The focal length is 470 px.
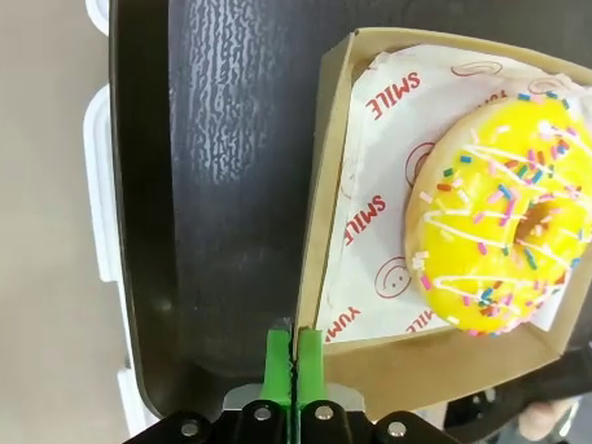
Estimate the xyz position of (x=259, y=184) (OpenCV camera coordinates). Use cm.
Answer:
(-1.7, -1.8, 22.5)

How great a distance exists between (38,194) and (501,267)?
0.406m

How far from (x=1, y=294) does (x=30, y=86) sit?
0.221 meters

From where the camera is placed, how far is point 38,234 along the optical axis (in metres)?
0.412

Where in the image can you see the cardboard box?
[426, 376]

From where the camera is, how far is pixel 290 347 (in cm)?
13.8

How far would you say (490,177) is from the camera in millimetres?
142

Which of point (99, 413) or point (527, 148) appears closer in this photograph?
point (527, 148)

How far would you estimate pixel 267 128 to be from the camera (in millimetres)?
220

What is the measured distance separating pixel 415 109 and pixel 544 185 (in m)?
0.052

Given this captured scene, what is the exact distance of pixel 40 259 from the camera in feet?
1.373

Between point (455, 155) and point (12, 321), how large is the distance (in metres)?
0.477

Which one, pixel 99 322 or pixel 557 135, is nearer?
pixel 557 135

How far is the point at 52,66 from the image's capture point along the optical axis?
37.1 centimetres

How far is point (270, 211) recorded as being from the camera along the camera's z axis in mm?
228

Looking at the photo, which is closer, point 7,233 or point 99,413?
point 7,233

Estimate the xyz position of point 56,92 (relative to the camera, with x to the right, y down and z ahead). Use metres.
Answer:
(-0.217, -0.120, 0.378)

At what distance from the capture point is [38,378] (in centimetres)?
45.4
